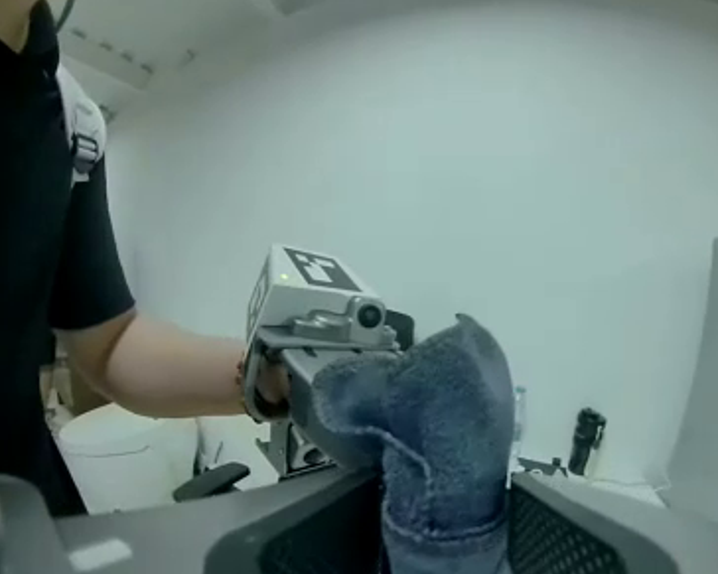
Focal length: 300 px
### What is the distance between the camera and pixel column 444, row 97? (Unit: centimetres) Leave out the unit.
97.9

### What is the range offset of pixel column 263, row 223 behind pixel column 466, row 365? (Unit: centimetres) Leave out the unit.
128.2

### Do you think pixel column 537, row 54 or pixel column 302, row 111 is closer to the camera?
pixel column 537, row 54

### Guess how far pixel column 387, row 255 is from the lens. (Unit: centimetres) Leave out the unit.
102.7

